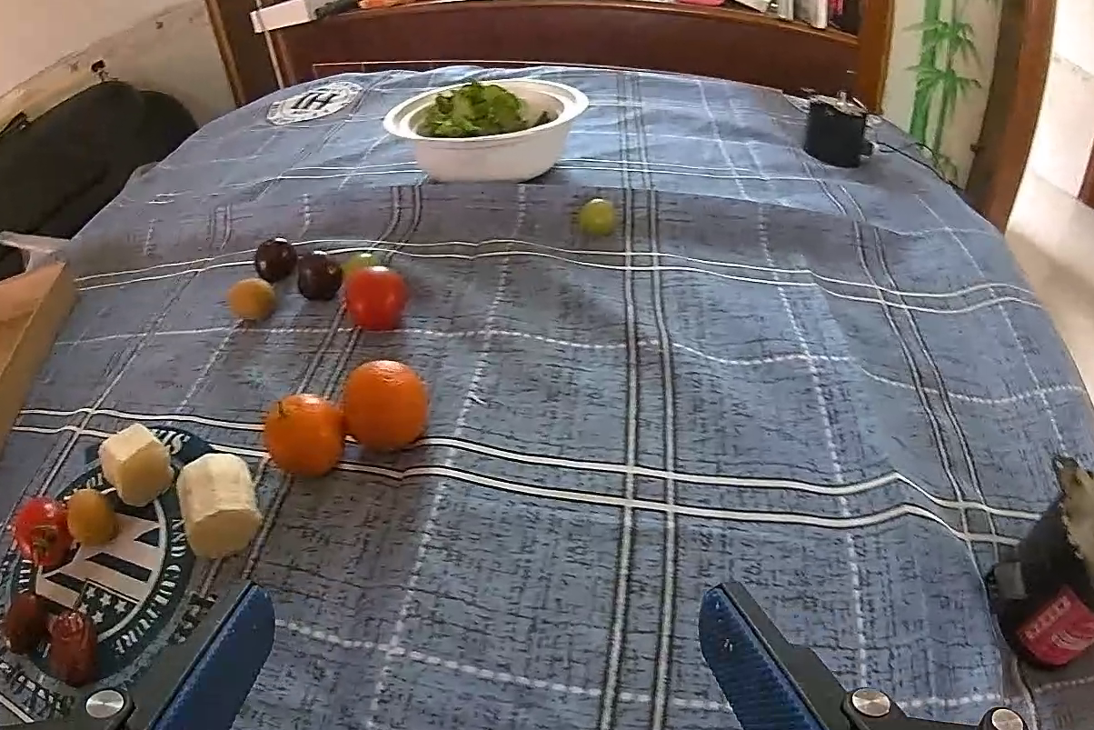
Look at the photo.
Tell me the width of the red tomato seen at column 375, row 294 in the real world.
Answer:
Around 3.3cm, I'd say.
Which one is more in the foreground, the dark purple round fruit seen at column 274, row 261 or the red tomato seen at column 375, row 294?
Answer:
the red tomato
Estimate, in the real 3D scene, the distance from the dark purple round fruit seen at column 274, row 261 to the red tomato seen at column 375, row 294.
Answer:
Roughly 10.2cm.
